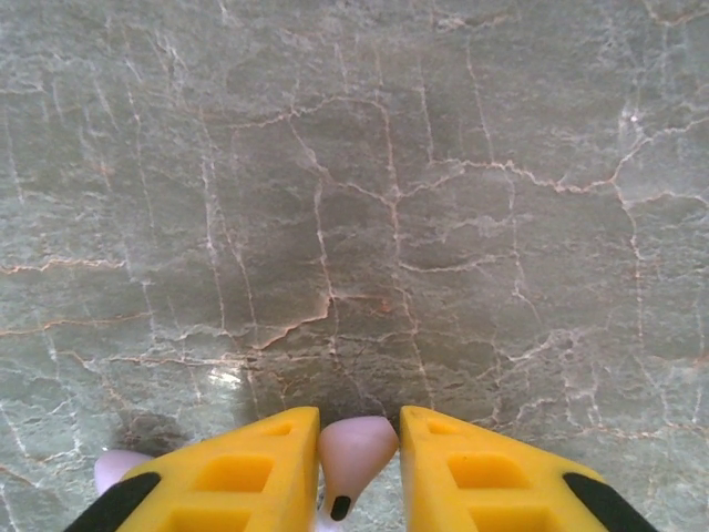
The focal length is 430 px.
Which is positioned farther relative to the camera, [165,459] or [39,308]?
[39,308]

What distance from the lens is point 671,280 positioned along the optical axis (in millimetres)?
83

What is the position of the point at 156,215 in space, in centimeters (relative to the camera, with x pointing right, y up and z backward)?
(-3.9, 0.9, -8.3)

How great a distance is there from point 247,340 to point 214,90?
49 millimetres

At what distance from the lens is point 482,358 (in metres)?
0.089

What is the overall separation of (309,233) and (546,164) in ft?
0.150

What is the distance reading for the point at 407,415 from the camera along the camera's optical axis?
0.275 feet

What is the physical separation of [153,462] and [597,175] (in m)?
0.090

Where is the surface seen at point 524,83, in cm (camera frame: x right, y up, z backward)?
(2.9, 3.1, -7.5)

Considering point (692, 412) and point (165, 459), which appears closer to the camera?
point (165, 459)

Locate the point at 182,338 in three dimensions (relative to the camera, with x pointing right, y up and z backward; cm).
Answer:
(-3.7, -1.6, -8.9)

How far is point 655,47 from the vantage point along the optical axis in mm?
73

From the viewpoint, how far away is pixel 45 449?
97mm

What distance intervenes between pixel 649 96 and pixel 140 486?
10.3 cm

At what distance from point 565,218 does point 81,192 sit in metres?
0.092

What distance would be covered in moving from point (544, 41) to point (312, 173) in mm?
46

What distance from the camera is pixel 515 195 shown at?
0.264ft

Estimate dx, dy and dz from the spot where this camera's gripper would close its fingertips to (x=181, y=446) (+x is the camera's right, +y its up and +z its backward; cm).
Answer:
(-4.0, -0.6, -0.3)

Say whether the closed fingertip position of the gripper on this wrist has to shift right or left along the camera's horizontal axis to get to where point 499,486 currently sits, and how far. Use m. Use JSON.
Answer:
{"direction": "right", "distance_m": 0.023}

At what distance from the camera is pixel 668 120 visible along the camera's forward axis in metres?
0.076

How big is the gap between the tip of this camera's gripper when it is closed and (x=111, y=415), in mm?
55

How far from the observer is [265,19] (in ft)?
0.243

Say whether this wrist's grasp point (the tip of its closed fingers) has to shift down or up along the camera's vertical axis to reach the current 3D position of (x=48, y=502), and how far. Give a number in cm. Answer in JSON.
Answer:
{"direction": "down", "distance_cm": 2.1}

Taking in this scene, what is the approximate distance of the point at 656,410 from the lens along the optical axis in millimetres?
90

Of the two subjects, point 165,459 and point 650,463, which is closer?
point 165,459
